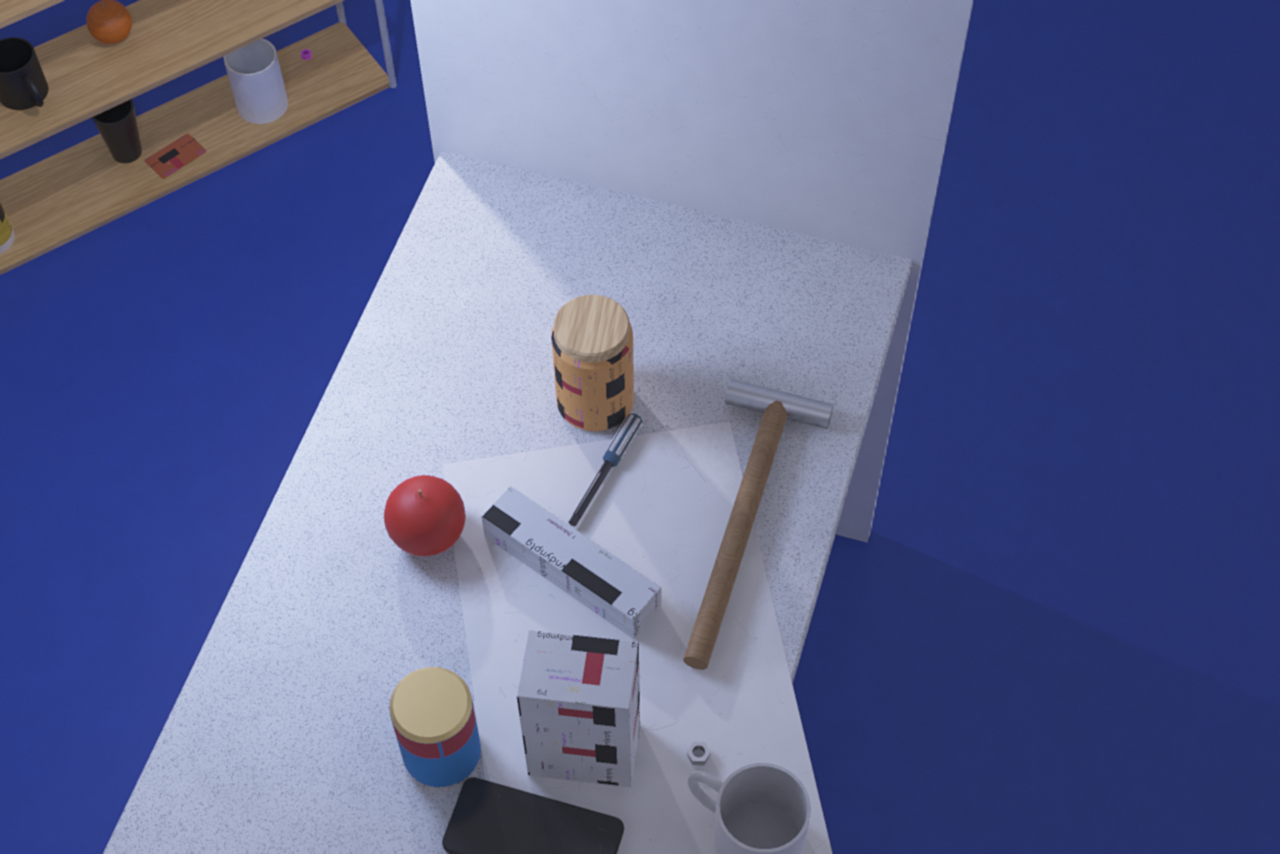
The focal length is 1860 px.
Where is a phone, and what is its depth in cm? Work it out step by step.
Pixel: (525, 824)
Edges: (451, 815), (610, 815)
Apparent span = 610 − 451 = 159 px
True span ≈ 14.6 cm
Distance = focal length × true span ÷ apparent span = 1860 × 14.6 ÷ 159 = 170.8 cm
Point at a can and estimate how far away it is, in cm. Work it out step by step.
Pixel: (435, 726)
Edges: (396, 734), (475, 719)
Apparent span = √((475 − 396)² + (734 − 719)²) = 80 px
True span ≈ 7.0 cm
Distance = focal length × true span ÷ apparent span = 1860 × 7.0 ÷ 80 = 162.8 cm
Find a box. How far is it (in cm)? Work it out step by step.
Pixel: (572, 561)
Edges: (491, 505), (652, 616)
Apparent span = √((652 − 491)² + (616 − 505)²) = 196 px
True span ≈ 19.6 cm
Distance = focal length × true span ÷ apparent span = 1860 × 19.6 ÷ 196 = 186.0 cm
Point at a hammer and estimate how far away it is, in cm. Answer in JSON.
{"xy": [747, 502], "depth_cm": 186.7}
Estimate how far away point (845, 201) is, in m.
2.021
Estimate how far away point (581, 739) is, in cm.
165.0
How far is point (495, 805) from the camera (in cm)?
171.2
